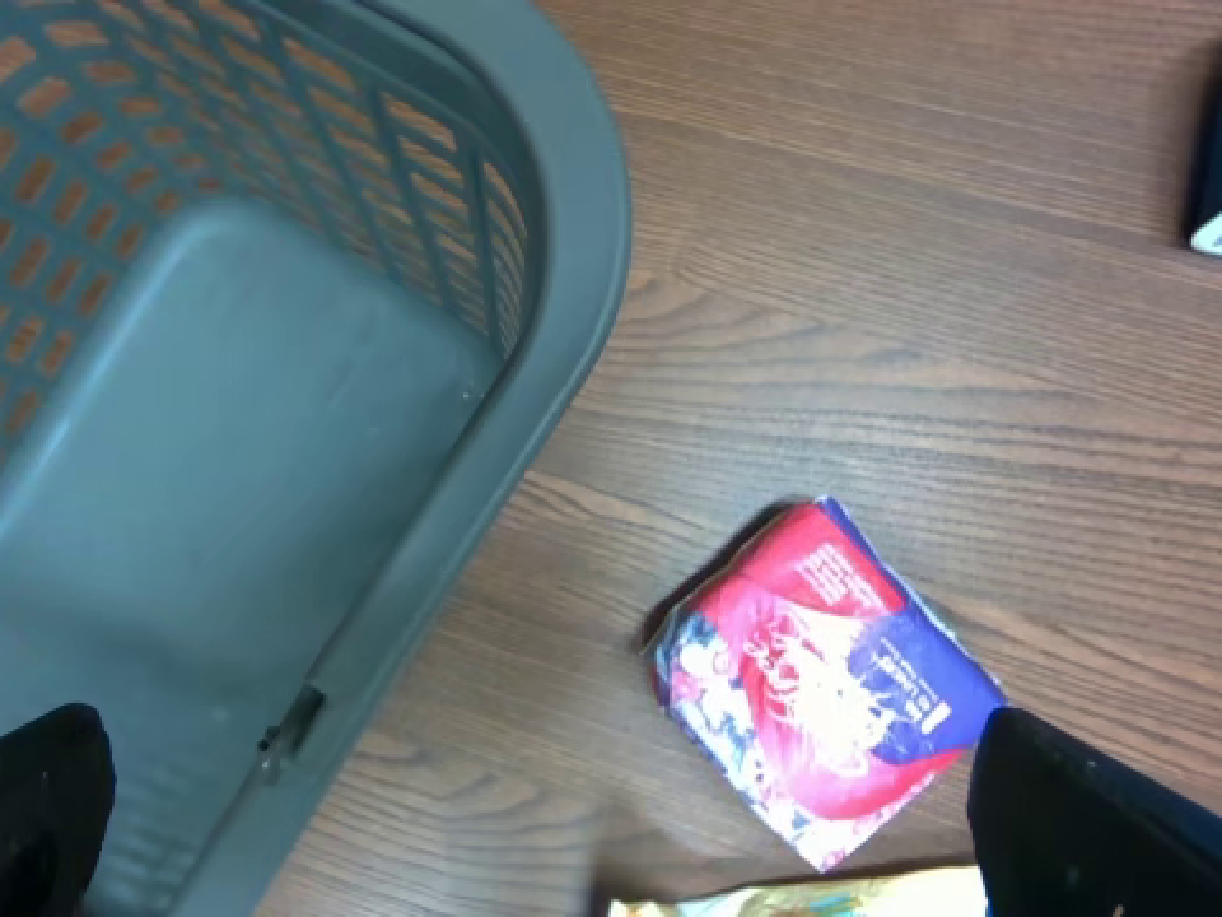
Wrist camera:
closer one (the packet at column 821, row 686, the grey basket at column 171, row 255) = The packet.
